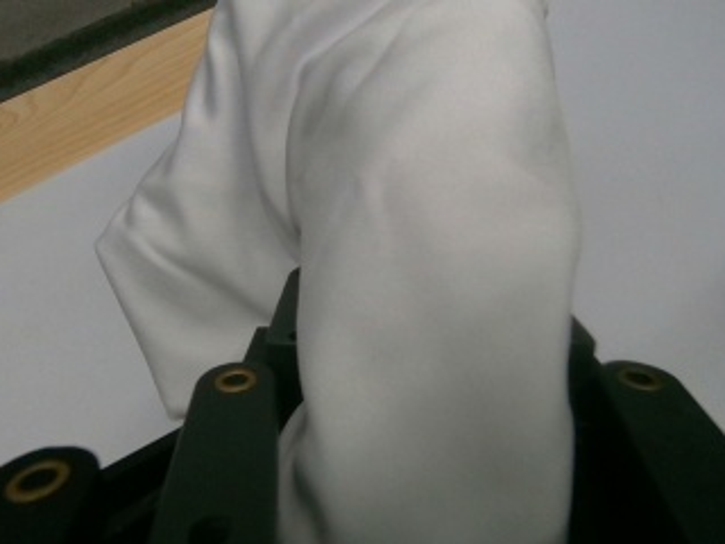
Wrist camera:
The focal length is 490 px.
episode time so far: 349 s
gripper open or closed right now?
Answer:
Partly open, jaws apart
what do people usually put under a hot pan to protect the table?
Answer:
A trivet
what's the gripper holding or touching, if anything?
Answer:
It's holding a piece of white fabric between its jaws.
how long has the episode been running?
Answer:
It's been running for 349 s.
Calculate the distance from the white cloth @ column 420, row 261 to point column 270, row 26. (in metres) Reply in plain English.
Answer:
About 0.085 m apart.
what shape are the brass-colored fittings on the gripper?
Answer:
They're round rings with a hole in the middle.
